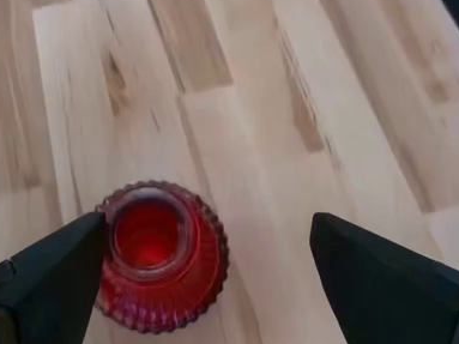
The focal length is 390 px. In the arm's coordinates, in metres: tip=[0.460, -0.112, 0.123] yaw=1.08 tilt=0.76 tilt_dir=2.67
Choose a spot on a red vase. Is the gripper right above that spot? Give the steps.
Red vase: pixel (167, 259)
Going straight down, the gripper lands at: (208, 254)
Gap right in the picture ≈ -0.015 m
Gap up in the picture ≈ -0.001 m
Picture right, in the arm's axes = (cos(yaw), sin(yaw)) = (cos(1.08), sin(1.08)) = (0.471, 0.882)
Picture up, in the arm's axes = (-sin(yaw), cos(yaw)) = (-0.882, 0.471)
Move = gap right × picture right + gap up × picture up = -0.015 × (0.471, 0.882) + (-0.001) × (-0.882, 0.471) = (-0.006, -0.014) m
New position = tip + move = (0.460, -0.112) + (-0.006, -0.014) = (0.454, -0.126) m
Distance to move = √((-0.006)² + (-0.014)²) = 0.015 m
Lined up (within 0.02 m)? 0.015 < 0.02, so yes
